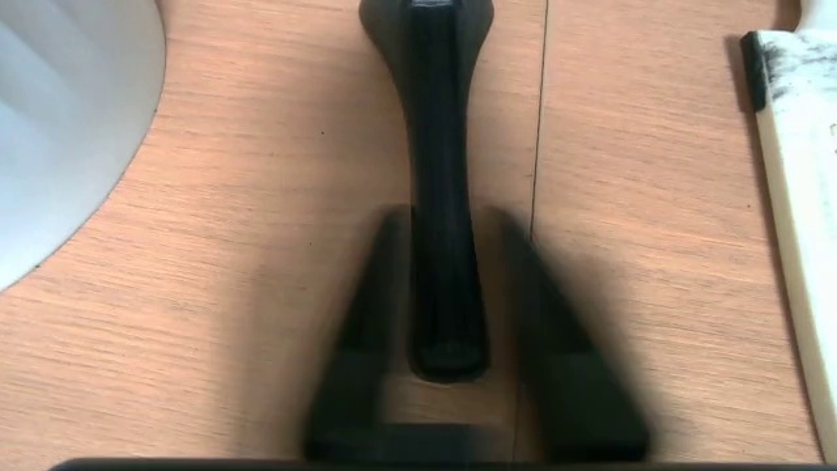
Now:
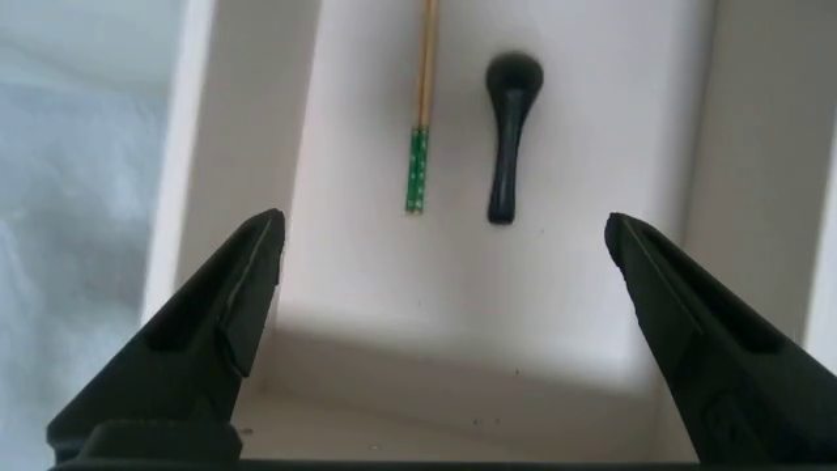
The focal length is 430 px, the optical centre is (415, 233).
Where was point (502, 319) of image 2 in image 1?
out of view
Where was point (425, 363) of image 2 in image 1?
out of view
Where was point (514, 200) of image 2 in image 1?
out of view
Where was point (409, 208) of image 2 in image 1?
out of view
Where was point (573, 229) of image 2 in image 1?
out of view
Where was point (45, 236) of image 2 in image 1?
out of view
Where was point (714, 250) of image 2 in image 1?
out of view
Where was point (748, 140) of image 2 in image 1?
out of view
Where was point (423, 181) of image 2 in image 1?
out of view
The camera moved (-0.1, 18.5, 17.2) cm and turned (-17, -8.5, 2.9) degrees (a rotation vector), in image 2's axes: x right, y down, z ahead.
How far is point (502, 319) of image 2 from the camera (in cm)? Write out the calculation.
In image 1: out of view, so can't triangulate
Depth ≈ 36.4 cm
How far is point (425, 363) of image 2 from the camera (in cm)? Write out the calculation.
In image 1: out of view, so can't triangulate
Depth ≈ 37.1 cm
